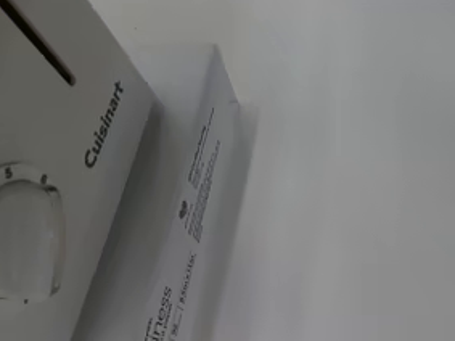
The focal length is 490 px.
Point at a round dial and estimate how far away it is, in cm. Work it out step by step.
Position in the image: (8, 235)
Endpoints: (8, 166), (8, 311)
Size in pixels = 311 - 166 = 145 px
Actual size ≈ 4.9 cm
Depth = focal length * actual size / size in pixels = 490 * 4.9 / 145 = 16.6 cm
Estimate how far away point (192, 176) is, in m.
0.239
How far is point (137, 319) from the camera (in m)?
0.202
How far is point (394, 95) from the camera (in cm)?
28.3
